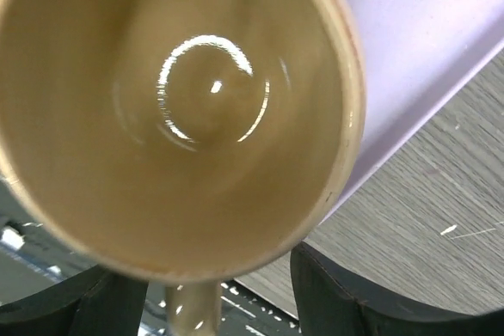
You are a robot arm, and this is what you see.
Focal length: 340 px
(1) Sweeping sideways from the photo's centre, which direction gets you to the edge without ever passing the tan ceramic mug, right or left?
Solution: right
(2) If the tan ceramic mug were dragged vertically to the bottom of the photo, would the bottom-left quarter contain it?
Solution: yes
